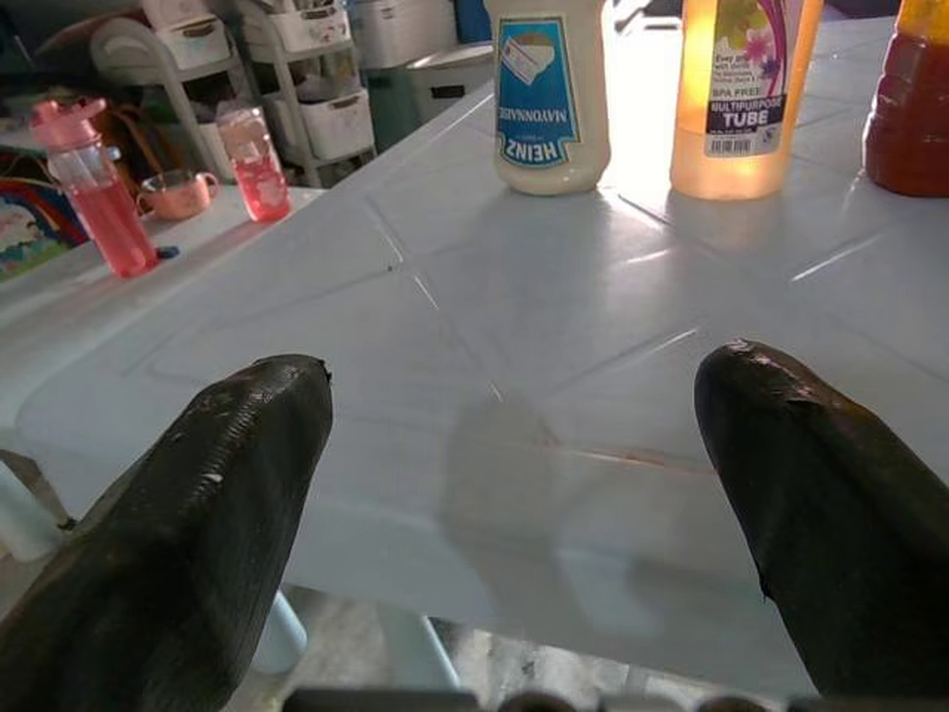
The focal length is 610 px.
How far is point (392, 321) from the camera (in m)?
0.23
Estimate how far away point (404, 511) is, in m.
0.15
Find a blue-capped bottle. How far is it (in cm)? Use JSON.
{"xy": [552, 144], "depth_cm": 30.4}
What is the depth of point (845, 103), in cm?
38.6
